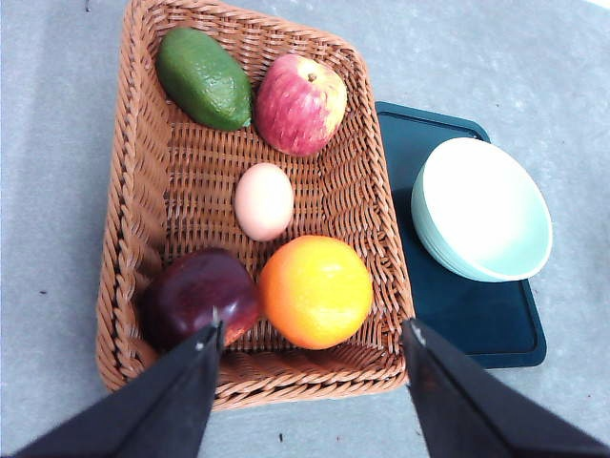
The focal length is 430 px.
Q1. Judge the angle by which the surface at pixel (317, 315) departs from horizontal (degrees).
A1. 31 deg

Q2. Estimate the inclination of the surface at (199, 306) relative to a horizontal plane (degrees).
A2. 13 deg

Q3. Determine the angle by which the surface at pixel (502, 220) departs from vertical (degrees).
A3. 41 deg

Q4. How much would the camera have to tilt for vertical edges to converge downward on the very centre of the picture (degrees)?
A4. 32 deg

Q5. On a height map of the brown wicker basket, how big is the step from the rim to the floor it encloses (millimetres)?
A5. 56 mm

